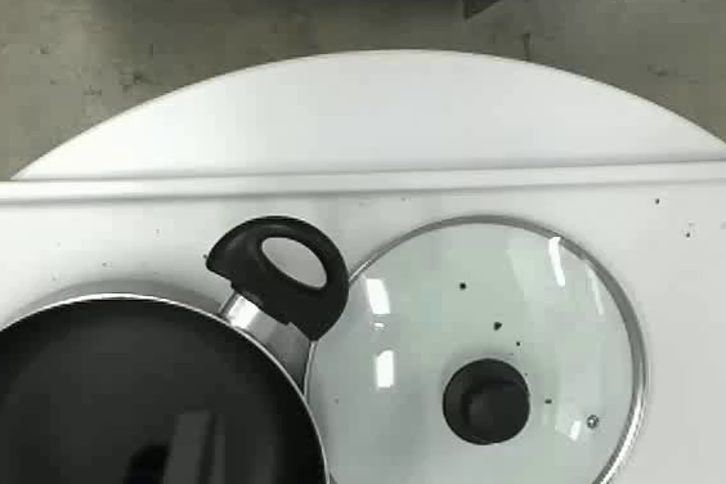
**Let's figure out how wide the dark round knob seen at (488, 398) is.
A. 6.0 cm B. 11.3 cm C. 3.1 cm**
A.

